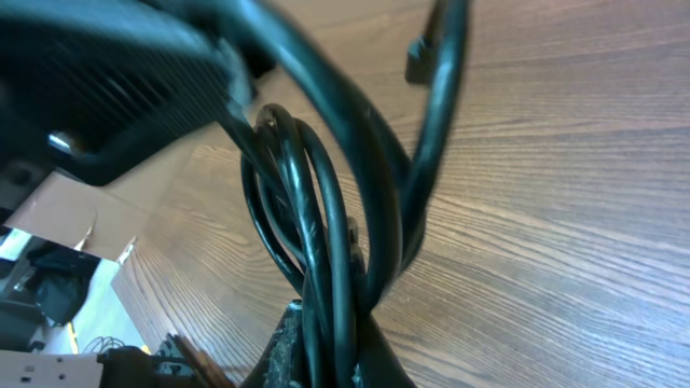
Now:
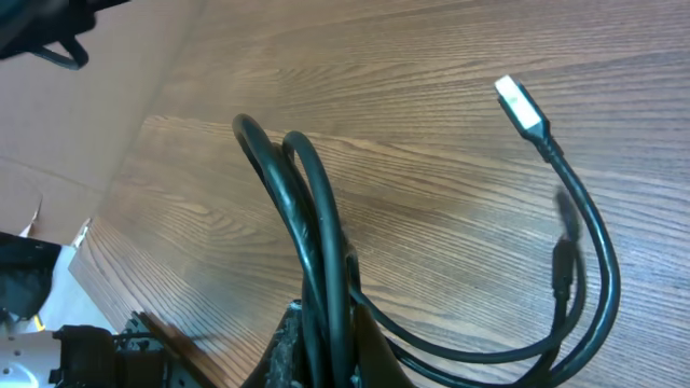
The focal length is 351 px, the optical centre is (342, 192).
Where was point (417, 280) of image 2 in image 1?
[454, 335]
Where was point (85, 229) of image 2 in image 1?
[131, 246]
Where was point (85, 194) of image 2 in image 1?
[134, 214]
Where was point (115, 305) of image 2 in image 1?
[151, 325]
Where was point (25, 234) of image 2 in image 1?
[78, 248]
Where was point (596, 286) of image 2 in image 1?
[650, 364]
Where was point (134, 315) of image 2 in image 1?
[168, 337]
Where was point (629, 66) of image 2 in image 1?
[684, 136]
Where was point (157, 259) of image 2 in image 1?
[195, 284]
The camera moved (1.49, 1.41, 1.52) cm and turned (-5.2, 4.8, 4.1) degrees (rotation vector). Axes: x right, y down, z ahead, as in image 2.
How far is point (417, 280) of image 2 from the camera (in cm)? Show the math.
Match in image 1: (454, 335)
Lens distortion: small
With the camera's turn undone = (454, 335) rotated by (5.2, -4.8, -4.1) degrees = (428, 289)
Disparity in x = 428 − 417 = 11 px
Pixels from centre = 428 − 342 = 86 px
Depth = (focal length × move right − pixels from centre × move ahead) / disparity = (351 × 1.49 − 86 × 1.52) / 11 = (522.99 − 130.72) / 11 = 392.27 / 11 = 35.7 cm
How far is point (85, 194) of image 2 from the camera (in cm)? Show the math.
Match in image 1: (134, 214)
Lens distortion: small
With the camera's turn undone = (134, 214) rotated by (5.2, -4.8, -4.1) degrees = (94, 199)
Disparity in x = 94 − 85 = 9 px, too small to triangulate
Depth ≈ 84.5 cm
